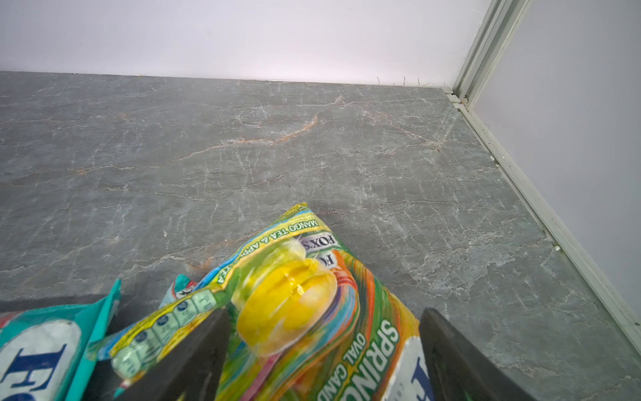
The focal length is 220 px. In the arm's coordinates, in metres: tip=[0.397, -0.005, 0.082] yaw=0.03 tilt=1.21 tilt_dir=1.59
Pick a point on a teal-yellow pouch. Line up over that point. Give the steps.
Teal-yellow pouch: at (305, 287)
Spot straight below the gripper: (323, 330)
Offset right in the image ≈ -0.010 m
Offset up in the image ≈ 0.015 m
Image right, in the arm's axes = (cos(yaw), sin(yaw)) = (cos(0.03), sin(0.03)) = (1.000, 0.030)
Image up, in the arm's axes = (-sin(yaw), cos(yaw)) = (-0.030, 1.000)
Move = offset right · image right + offset up · image up = -0.010 · (1.000, 0.030) + 0.015 · (-0.030, 1.000) = (-0.010, 0.015) m
Goal = tip + move = (0.397, -0.005) + (-0.010, 0.015) = (0.387, 0.010) m
Length of the move = √((-0.010)² + 0.015²) = 0.018 m
Lined up before moving (within 0.02 m)? 0.018 < 0.02, so yes
